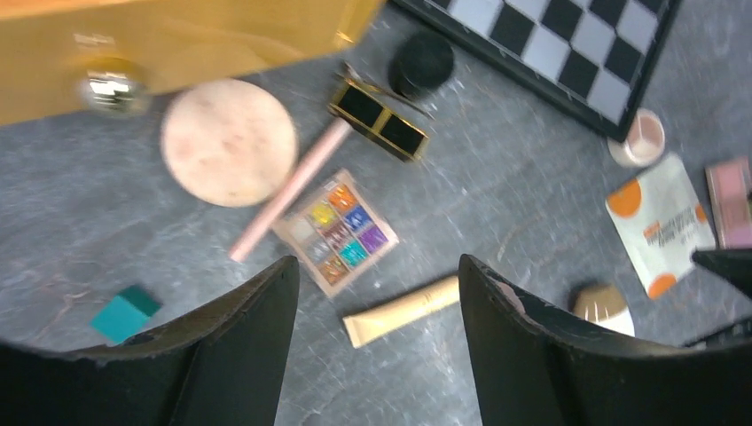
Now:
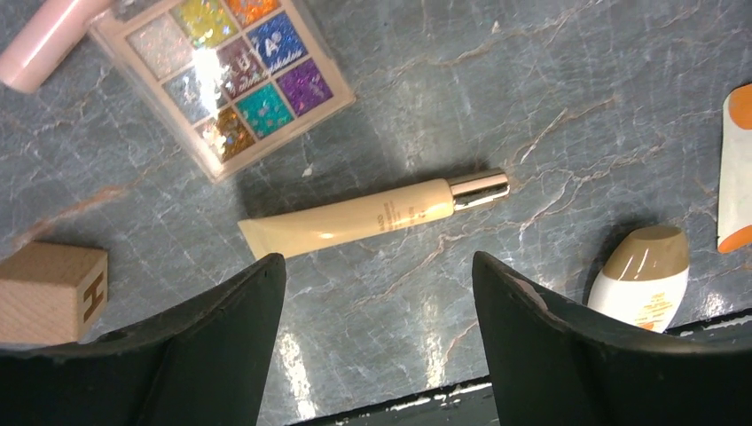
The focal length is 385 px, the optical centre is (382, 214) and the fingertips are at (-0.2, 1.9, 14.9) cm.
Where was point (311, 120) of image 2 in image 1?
[377, 255]
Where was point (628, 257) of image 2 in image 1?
[584, 308]
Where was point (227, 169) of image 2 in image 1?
[334, 290]
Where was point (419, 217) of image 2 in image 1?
[446, 300]
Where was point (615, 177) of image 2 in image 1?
[559, 259]
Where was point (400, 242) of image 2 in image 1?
[437, 321]
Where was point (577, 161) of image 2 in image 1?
[532, 253]
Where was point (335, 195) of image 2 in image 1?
[393, 295]
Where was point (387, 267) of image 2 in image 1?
[432, 340]
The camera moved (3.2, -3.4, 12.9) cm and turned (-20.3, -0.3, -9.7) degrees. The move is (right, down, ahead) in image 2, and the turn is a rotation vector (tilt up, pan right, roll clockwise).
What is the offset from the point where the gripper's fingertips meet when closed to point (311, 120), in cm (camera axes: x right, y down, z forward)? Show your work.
Same point in image 1: (377, 255)
Lens distortion: small
Without the rotation = (377, 255) rotated by (20.3, 0.3, 9.7) degrees = (384, 116)
Shift in x = 384 − 311 = 73 px
Pixels from centre = 384 − 382 = 2 px
Depth = (focal length × move right − pixels from centre × move ahead) / shift = (385 × 3.2 − 2 × 12.9) / 73 = (1232 − 25.8) / 73 = 1206.2 / 73 = 16.5 cm
Right of the camera = (x − centre x) × depth / focal length = (311 − 382) × 16.5 / 385 = -3.0 cm
Down from the camera = (y − centre y) × depth / focal length = (120 − 214) × 16.5 / 385 = -4.0 cm
Offset = (right, down, depth) − fingertips = (-3.0, -4.0, 16.5) − (-0.2, 1.9, 14.9) = (-2.8, -5.9, 1.6) cm
Between the fingers? no
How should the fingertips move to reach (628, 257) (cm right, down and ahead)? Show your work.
Same point in image 1: (584, 308)
Lens distortion: small
Without the rotation = (584, 308) rotated by (20.3, 0.3, 9.7) degrees = (572, 202)
Shift in x = 572 − 628 = -56 px
Pixels from centre = 572 − 382 = 190 px
Depth = (focal length × move right − pixels from centre × move ahead) / shift = (385 × 3.2 − 190 × 12.9) / (-56) = (1232 − 2451) / (-56) = -1219 / (-56) = 21.8 cm
Right of the camera ≈ 14.1 cm
Down from the camera ≈ 2.5 cm
Offset = (right, down, depth) − fingertips = (14.1, 2.5, 21.8) − (-0.2, 1.9, 14.9) = (14.3, 0.6, 6.9) cm
Between the fingers? no
